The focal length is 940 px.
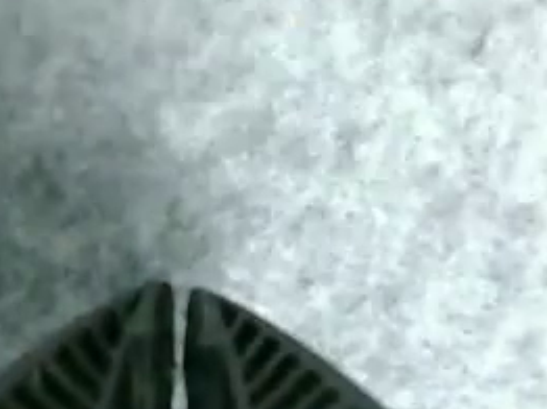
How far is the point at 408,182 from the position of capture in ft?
0.448

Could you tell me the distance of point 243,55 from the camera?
136 mm

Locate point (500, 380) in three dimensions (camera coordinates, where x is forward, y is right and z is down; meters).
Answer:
(0.136, 0.032, 0.025)

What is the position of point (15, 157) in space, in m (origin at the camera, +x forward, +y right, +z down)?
(0.132, -0.037, -0.007)

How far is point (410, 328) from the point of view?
135mm

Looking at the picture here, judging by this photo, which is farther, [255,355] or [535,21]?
[535,21]

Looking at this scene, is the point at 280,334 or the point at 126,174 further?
the point at 126,174

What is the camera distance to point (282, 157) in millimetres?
135

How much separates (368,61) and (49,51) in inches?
1.83

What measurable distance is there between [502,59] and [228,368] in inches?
2.53

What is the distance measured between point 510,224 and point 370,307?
0.93 inches

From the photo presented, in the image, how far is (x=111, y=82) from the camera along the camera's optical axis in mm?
134

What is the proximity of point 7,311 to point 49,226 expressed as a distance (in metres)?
0.013

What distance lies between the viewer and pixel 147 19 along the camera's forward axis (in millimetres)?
135

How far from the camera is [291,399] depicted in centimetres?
10.6

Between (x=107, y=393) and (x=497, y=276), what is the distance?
6.1 centimetres

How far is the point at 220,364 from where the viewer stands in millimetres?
109

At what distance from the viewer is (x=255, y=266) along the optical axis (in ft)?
0.440

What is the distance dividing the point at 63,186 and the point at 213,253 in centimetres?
2.3

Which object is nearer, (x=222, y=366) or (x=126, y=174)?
(x=222, y=366)

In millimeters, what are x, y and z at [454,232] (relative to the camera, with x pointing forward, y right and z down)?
(137, 26, 4)
